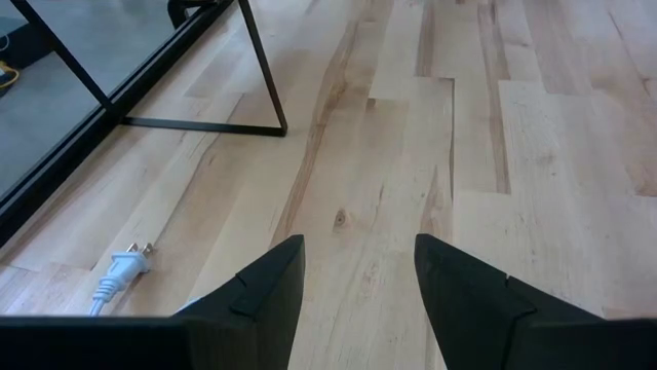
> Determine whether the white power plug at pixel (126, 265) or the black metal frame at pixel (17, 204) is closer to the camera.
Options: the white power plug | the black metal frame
the white power plug
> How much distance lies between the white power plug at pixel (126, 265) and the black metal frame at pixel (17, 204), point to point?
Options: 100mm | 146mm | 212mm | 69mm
146mm
